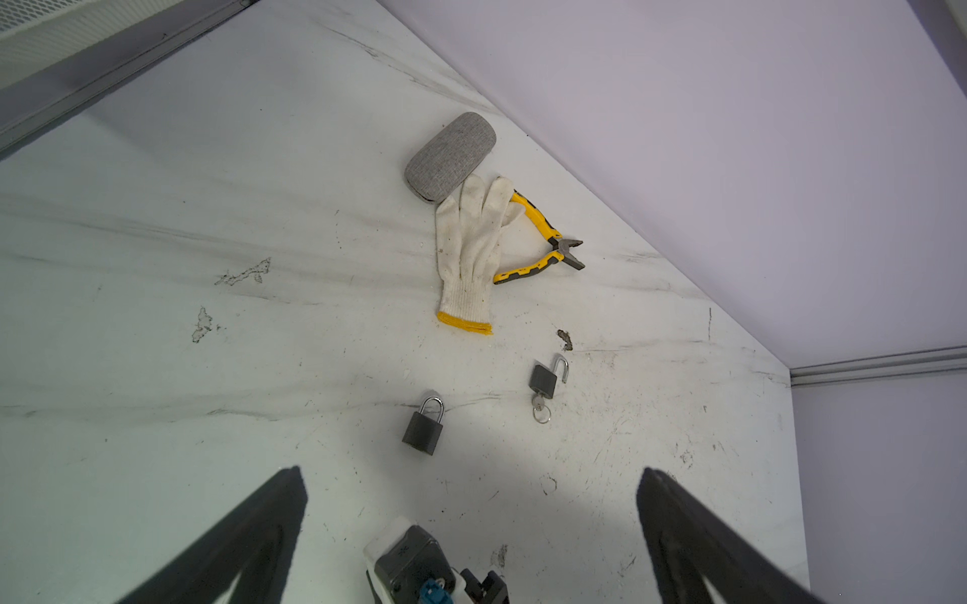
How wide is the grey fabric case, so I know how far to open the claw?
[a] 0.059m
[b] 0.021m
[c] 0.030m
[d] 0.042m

a

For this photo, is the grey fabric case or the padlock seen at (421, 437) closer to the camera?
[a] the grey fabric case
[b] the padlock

b

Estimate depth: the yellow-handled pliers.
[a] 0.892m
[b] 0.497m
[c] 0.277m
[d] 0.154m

b

